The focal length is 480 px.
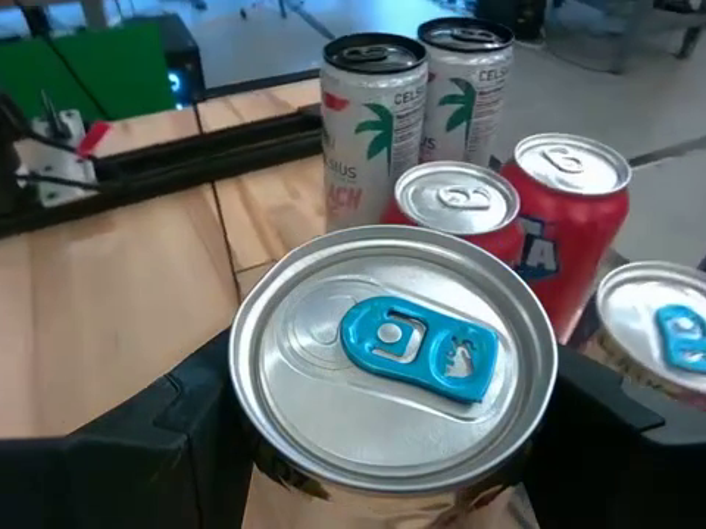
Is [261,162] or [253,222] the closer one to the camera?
[253,222]

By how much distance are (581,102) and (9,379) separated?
9.097ft

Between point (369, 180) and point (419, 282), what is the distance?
0.187 meters

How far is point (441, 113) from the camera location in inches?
10.65

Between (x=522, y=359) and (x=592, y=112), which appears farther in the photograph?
(x=592, y=112)

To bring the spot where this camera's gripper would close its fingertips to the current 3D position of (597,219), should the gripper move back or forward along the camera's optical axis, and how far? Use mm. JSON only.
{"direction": "forward", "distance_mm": 111}

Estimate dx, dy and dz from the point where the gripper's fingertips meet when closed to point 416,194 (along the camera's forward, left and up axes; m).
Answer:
(0.103, -0.020, 0.048)

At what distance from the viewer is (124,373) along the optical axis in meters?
0.335

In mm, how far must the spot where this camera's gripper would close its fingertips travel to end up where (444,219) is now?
103

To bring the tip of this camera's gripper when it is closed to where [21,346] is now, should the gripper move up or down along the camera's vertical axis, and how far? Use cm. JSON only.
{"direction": "down", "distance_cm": 4.4}

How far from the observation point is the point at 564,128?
2.308m

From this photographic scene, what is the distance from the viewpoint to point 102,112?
1316mm

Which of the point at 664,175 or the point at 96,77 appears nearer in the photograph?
the point at 96,77

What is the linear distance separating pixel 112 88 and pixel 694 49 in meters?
3.465

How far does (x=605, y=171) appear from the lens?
0.750 feet

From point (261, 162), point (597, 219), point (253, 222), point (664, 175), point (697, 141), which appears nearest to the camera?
point (597, 219)

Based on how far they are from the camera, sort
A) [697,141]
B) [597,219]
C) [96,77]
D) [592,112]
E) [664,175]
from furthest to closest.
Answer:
[592,112] > [697,141] > [664,175] > [96,77] > [597,219]

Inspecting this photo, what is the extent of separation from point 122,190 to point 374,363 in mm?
466

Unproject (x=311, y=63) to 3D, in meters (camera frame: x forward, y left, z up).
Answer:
(2.805, 0.248, 1.190)

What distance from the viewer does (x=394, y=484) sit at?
0.064 metres

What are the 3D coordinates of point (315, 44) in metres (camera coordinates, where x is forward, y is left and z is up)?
(3.024, 0.240, 1.407)

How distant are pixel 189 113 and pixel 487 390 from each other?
62.8 centimetres

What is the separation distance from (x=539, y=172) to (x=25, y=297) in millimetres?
397

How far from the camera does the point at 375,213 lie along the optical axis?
0.284 meters

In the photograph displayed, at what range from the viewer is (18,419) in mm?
309

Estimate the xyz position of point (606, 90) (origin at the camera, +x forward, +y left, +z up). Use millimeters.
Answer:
(2622, -1398, 960)

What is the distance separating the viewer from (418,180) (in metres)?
0.220
